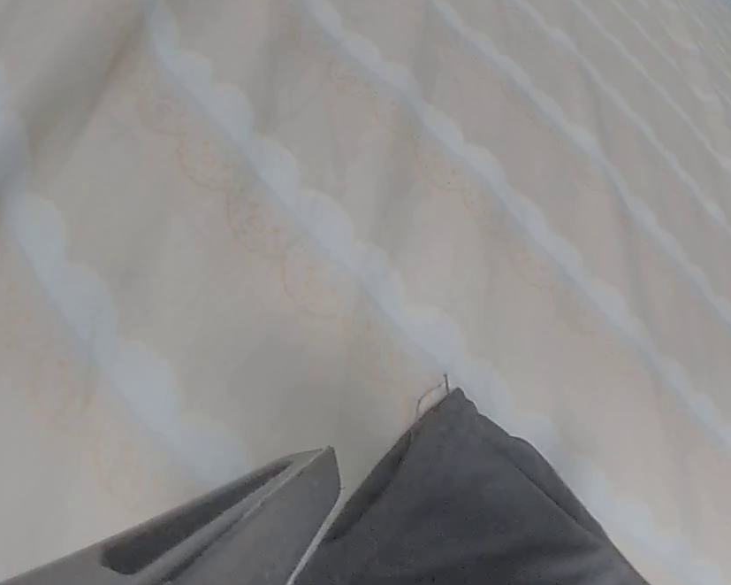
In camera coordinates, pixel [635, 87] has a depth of 0.284 metres.
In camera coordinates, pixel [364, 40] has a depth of 0.210 metres.
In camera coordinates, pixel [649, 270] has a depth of 0.213 metres.
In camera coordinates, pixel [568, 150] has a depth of 0.226 metres.
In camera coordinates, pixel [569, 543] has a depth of 0.138 metres.
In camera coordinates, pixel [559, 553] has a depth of 0.136 metres.
